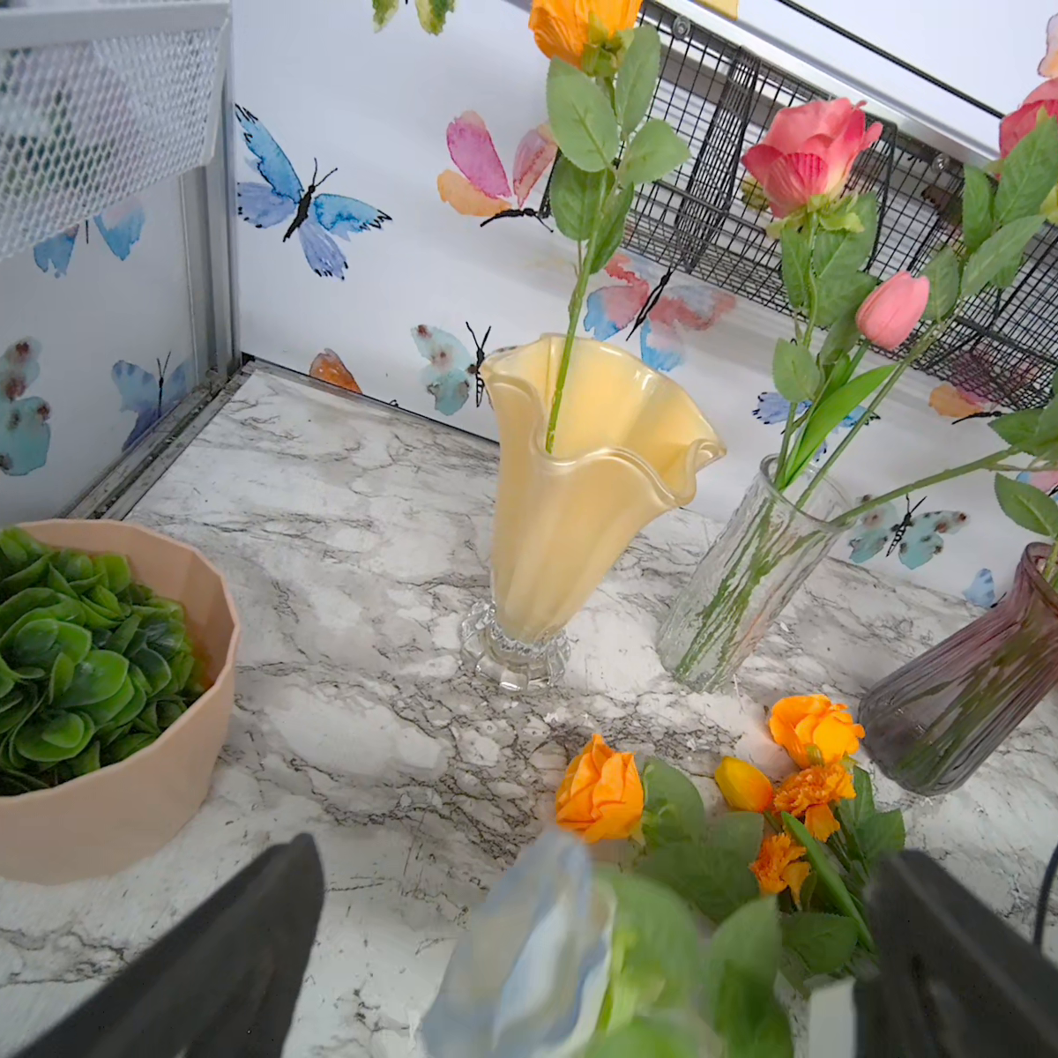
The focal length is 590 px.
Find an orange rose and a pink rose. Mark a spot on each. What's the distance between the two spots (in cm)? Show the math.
Orange rose: pixel (599, 799), depth ≈ 36.7 cm
Pink rose: pixel (799, 163), depth ≈ 37.1 cm
Gap across the image ≈ 39.1 cm
Depth gap = 37.1 - 36.7 = 0.4 cm
Distance = sqrt(gap across the image^2 + depth gap^2) = sqrt(39.1^2 + 0.4^2) = 39.1 cm
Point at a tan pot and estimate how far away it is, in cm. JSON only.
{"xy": [70, 831], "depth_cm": 24.3}
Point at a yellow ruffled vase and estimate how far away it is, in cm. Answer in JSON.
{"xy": [581, 494], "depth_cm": 31.7}
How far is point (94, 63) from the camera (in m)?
0.171
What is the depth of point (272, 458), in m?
0.528
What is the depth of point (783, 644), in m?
0.603
